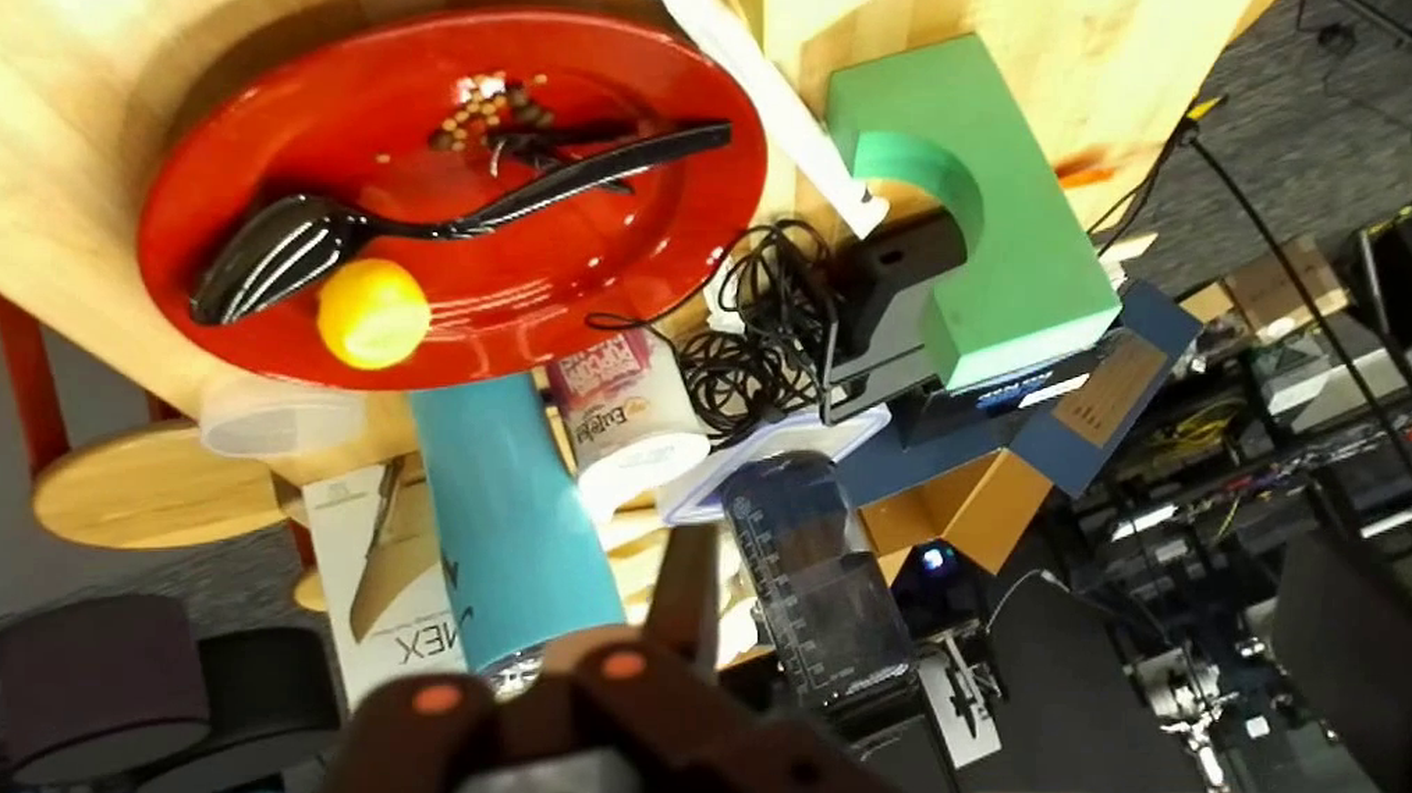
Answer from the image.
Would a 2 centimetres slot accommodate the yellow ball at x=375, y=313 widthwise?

no

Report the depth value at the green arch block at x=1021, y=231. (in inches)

18 inches

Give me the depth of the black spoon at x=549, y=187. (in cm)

42 centimetres

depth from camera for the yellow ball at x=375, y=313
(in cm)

43 centimetres

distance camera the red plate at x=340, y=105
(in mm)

360 millimetres

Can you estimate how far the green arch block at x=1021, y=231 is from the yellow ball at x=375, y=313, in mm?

277 millimetres

